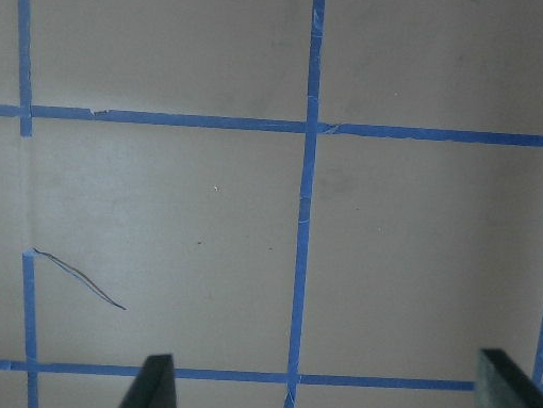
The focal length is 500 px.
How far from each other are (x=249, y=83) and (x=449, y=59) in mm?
173

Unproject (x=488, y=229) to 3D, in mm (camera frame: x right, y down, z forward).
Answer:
(198, 23, 449)

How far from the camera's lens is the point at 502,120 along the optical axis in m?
0.43

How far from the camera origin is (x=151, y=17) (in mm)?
411

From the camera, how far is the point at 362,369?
480 millimetres

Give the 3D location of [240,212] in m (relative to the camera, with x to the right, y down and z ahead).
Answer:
(-0.028, 0.008, 0.446)

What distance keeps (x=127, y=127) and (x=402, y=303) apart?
29.7 centimetres

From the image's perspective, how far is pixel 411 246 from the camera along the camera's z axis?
0.45 metres

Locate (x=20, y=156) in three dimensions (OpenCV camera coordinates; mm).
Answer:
(-218, -42, 436)

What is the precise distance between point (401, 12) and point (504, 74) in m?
0.10

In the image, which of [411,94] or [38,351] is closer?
[411,94]

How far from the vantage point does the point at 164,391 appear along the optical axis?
0.14m

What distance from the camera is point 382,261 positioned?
456 mm

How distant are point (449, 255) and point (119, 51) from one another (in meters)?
0.34

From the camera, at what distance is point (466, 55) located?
0.42 meters

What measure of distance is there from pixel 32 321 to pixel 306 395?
0.875 ft

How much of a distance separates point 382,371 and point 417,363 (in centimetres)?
3.4

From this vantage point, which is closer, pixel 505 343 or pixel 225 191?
pixel 225 191

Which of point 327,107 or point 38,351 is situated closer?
point 327,107

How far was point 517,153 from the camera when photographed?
0.43 metres

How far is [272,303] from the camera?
0.47 metres
